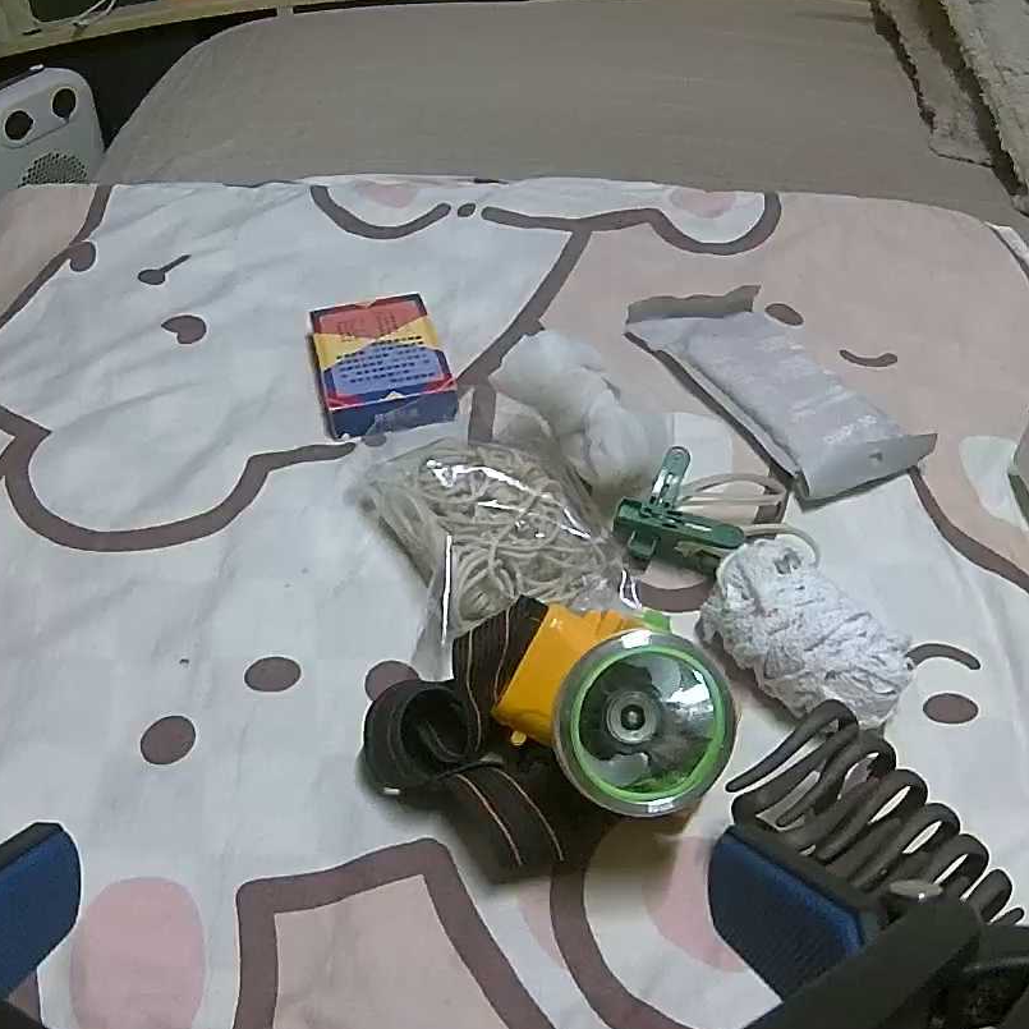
[request] From the viewpoint of someone looking back toward the camera, is the grey pouch right of the white heater?
[reply] No
[request] Would taping a card over the right half of the image leave the white heater mostly uncovered?
[reply] Yes
[request] In a top-to-bottom list of what's in the photo, would the grey pouch be placed ahead of the dark coiled clip seen at (869, 809)?
[reply] Yes
[request] To slide the grey pouch away from the centre of the photo, which side of it should I push, left or right?
[reply] Left
[request] To centre the green clip seen at (671, 522), which direction would be counterproductive to pan, right or left?
[reply] Left
[request] If the photo were rotated 180 degrees, would the dark coiled clip seen at (869, 809) be to the right or left of the green clip seen at (671, 522)?
[reply] Left
